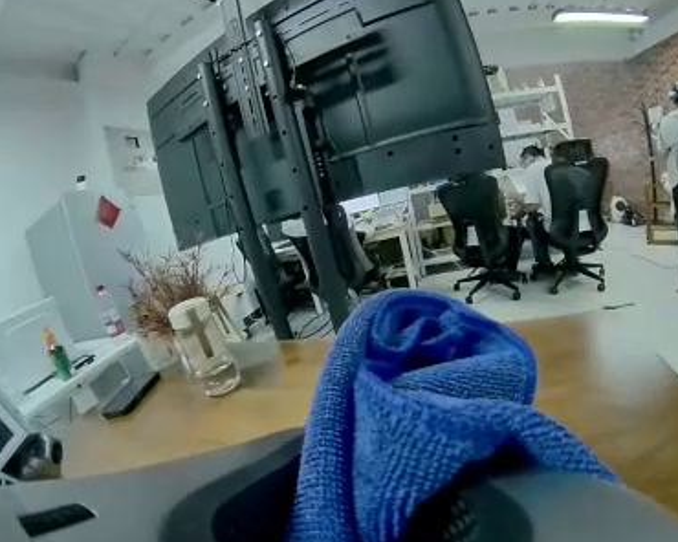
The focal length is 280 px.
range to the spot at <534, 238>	2122 mm
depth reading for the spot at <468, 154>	555 mm
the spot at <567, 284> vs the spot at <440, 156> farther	the spot at <567, 284>
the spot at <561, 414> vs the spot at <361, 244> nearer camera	the spot at <561, 414>
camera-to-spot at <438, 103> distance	565 mm
